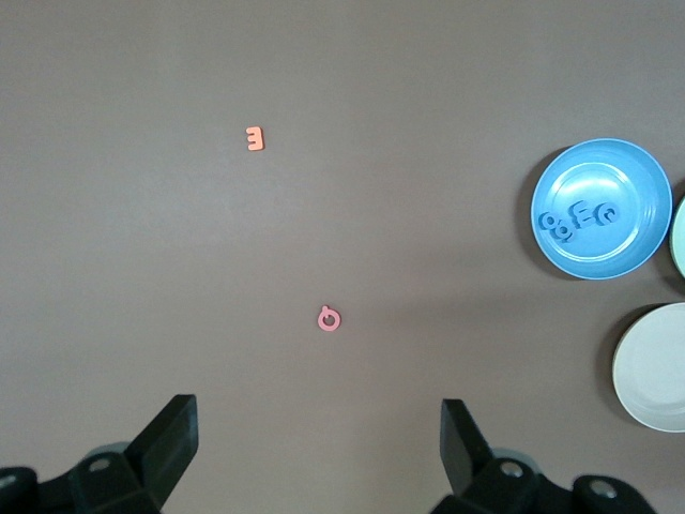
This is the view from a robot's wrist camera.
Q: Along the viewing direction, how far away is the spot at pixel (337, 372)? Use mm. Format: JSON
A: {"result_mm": 631}
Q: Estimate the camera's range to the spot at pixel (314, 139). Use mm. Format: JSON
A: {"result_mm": 595}
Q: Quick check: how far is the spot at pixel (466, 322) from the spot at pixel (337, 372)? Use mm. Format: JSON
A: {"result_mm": 207}
